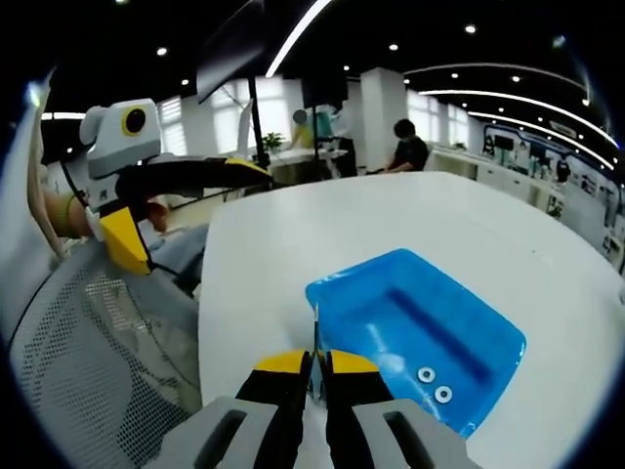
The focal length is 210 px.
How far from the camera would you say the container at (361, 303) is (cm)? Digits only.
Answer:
20.7
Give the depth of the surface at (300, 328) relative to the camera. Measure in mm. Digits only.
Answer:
199
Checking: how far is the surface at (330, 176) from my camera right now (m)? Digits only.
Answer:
2.259
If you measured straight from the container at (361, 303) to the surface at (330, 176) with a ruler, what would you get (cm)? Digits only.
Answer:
224.7
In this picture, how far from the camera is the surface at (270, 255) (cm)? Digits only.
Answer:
32.6
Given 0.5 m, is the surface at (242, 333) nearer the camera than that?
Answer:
Yes
